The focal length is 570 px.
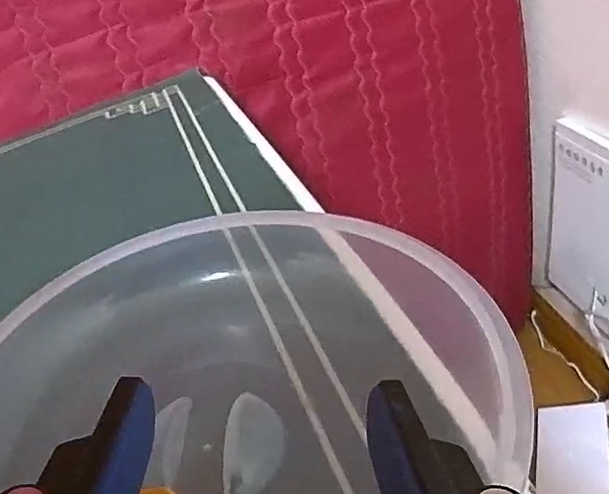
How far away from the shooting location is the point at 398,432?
0.328 feet

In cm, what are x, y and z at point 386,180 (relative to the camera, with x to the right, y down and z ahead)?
(12.2, -9.9, 84.1)

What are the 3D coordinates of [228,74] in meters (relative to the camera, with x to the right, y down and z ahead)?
(-0.094, -0.219, 0.696)

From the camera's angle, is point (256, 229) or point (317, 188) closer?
point (256, 229)

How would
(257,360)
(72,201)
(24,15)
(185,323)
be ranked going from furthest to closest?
(24,15) > (72,201) > (185,323) > (257,360)

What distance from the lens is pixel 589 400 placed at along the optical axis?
960 mm

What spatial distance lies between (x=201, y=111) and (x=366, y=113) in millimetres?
320

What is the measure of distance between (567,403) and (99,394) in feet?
3.183

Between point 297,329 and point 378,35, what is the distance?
586 millimetres

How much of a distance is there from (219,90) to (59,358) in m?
0.388

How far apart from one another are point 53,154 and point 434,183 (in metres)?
0.573

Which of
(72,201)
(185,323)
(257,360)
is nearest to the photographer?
(257,360)

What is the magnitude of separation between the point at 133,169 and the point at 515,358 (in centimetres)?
35.6

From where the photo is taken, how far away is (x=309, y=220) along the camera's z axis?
27.0 cm

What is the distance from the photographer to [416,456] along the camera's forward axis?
0.092 m

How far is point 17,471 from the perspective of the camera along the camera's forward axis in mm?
208

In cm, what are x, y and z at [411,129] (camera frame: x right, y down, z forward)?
(15.9, -17.1, 81.8)

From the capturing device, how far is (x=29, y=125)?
25.16 inches

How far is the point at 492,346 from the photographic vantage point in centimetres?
18.4

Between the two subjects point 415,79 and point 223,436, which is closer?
point 223,436

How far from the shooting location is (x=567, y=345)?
3.369 ft

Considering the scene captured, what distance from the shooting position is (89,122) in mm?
582

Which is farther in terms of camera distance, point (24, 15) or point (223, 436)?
point (24, 15)
